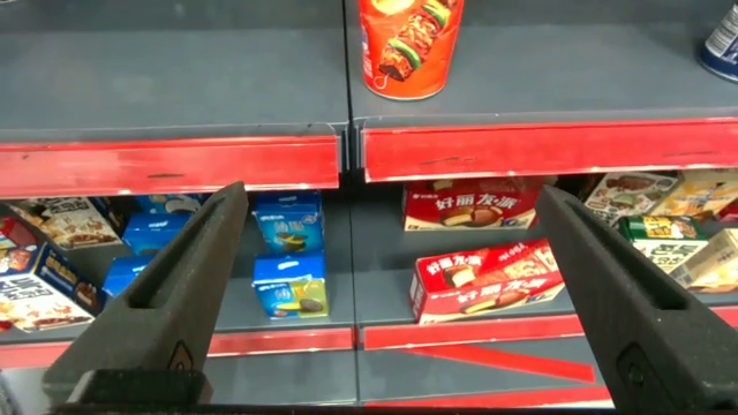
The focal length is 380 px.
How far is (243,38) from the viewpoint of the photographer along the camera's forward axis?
0.364 metres

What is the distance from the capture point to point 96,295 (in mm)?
578

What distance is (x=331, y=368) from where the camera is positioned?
0.717 meters

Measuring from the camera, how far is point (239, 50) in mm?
352

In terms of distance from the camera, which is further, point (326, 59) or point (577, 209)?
point (326, 59)

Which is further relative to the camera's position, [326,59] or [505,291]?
[505,291]

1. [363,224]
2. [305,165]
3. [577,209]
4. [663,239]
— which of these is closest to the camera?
[577,209]

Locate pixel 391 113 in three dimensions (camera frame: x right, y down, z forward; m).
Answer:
(0.020, -0.077, 0.312)

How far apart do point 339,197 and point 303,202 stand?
16.5 cm

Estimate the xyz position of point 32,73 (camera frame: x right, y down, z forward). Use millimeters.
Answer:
(-283, -113, 316)

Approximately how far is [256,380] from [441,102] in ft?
2.056

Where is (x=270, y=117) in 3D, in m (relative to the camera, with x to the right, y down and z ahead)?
(-0.076, -0.071, 0.298)

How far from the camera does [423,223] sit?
2.205ft

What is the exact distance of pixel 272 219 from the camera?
0.576 metres

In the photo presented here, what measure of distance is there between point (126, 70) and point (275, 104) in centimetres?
14.0

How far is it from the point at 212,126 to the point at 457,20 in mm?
203

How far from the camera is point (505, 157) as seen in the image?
0.314 m

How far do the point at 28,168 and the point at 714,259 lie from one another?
83.5 centimetres

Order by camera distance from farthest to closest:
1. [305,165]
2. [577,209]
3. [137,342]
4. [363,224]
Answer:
[363,224], [305,165], [577,209], [137,342]

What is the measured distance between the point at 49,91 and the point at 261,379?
0.581m

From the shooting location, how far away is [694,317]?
74 millimetres

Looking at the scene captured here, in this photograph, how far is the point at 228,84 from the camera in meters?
0.319
